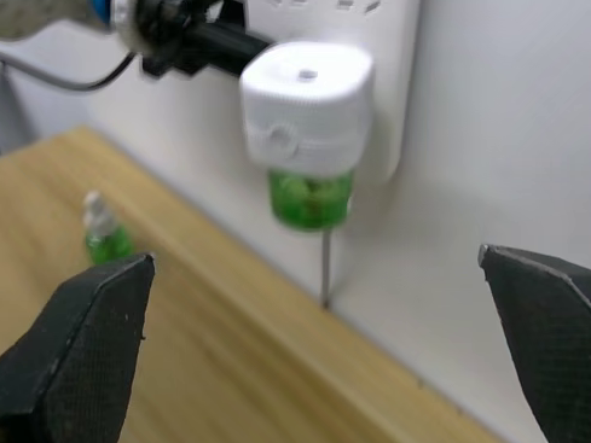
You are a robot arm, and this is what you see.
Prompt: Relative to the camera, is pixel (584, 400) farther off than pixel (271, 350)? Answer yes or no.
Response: No.

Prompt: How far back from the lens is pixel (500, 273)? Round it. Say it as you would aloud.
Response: Ten centimetres.

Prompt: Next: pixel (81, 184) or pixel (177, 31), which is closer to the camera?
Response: Pixel (177, 31).

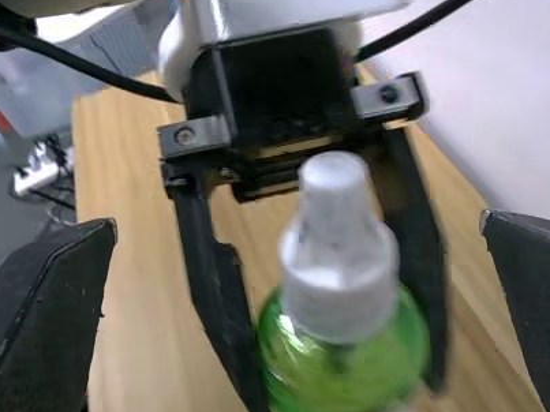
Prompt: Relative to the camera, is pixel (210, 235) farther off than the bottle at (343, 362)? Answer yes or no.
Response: Yes.

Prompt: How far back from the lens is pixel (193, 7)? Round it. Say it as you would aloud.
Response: Eleven centimetres.

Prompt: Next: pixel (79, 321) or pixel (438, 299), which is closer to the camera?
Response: Pixel (79, 321).

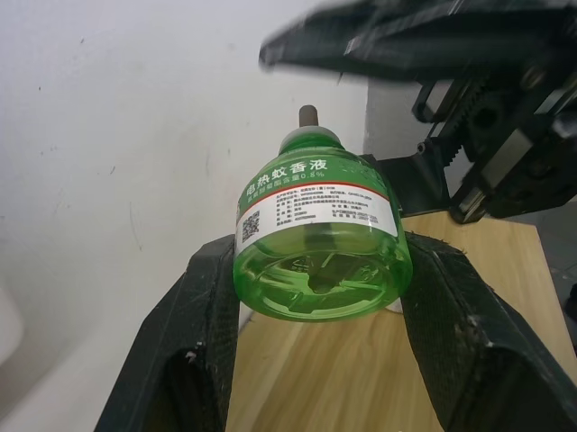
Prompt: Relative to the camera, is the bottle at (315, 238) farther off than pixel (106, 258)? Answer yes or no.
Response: No.

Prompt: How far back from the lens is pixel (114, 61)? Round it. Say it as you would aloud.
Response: Sixteen centimetres.

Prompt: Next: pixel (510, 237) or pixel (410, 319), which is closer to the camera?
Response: Pixel (410, 319).

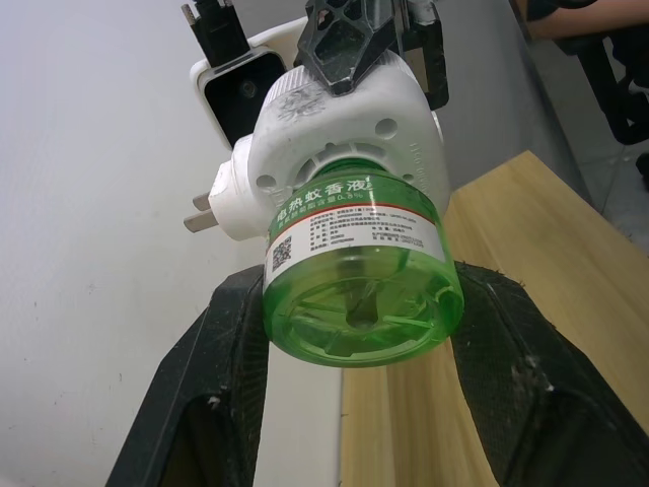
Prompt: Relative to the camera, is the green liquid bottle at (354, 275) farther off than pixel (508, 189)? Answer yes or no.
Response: No.

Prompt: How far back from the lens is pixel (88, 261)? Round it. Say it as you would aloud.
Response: Twenty-four centimetres.

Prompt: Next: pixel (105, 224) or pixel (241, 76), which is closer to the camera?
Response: Pixel (241, 76).

